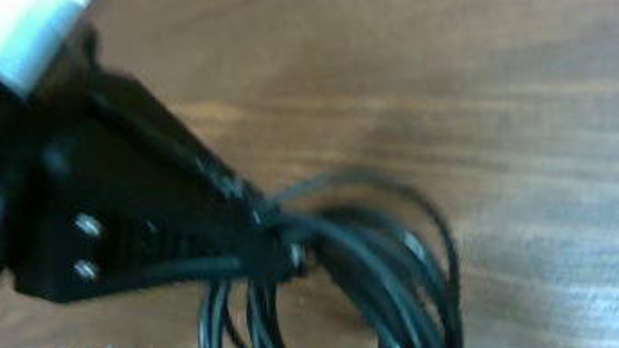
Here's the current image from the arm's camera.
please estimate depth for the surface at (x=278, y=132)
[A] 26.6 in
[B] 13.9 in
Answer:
B
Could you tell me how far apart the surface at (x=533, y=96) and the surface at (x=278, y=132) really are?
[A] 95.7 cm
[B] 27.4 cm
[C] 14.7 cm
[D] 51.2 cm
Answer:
C
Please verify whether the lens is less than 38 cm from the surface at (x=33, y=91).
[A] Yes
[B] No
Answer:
A
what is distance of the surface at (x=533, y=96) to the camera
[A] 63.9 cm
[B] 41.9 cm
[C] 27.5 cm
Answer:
C
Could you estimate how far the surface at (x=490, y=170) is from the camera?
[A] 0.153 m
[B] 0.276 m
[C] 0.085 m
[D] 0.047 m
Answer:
B
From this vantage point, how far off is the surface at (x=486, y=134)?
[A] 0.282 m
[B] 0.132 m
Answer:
A
